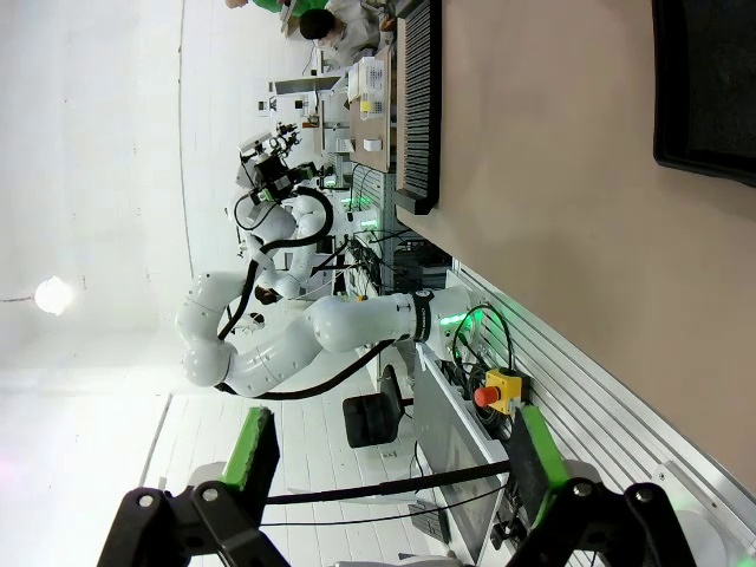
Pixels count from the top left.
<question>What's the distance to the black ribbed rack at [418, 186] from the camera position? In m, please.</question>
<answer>0.874 metres</answer>
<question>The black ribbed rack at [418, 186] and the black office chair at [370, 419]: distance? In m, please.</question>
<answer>2.531 metres</answer>
